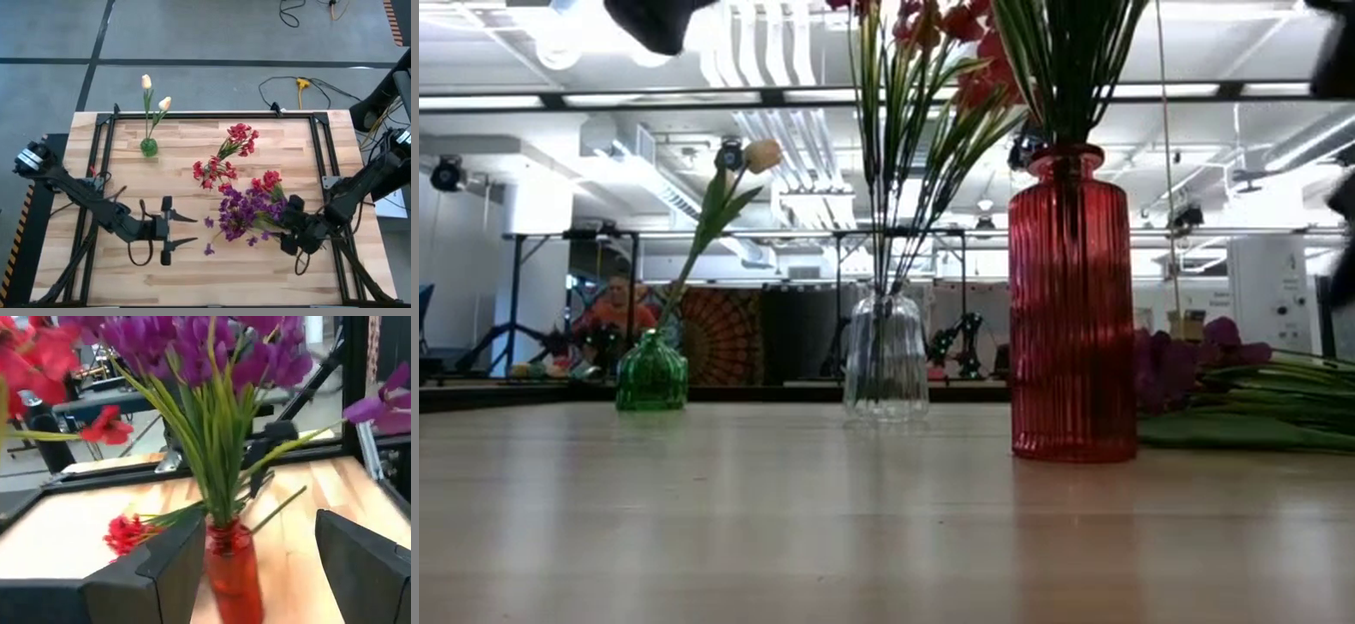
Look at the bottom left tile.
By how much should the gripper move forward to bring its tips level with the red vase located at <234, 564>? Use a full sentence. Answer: Moving straight along its axis, the tool tip reaches the level of the red vase located at <234, 564> after 0.110 m.
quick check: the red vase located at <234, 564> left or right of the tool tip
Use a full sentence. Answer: The side of the gripper that the red vase located at <234, 564> is on is the left.
